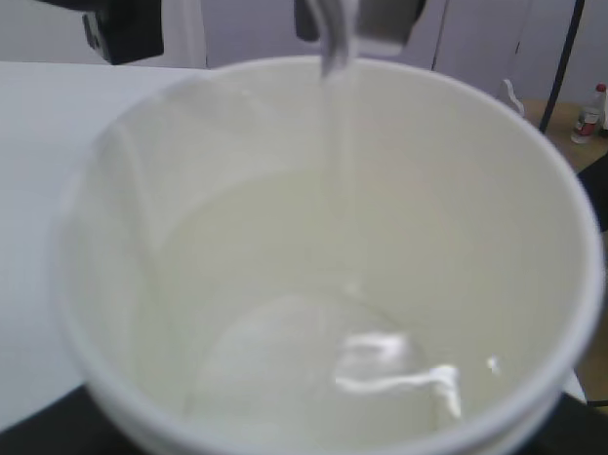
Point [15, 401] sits 0.7 ft from the camera.
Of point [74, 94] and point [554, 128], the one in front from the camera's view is point [74, 94].
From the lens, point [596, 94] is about 4.8 ft away.
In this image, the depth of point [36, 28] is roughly 2.1 ft.
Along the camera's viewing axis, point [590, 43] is 4.5 ft out.
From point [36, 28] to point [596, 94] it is 4.9 ft.
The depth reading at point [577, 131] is 4.8 ft.
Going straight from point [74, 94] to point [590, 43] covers 4.7 ft.
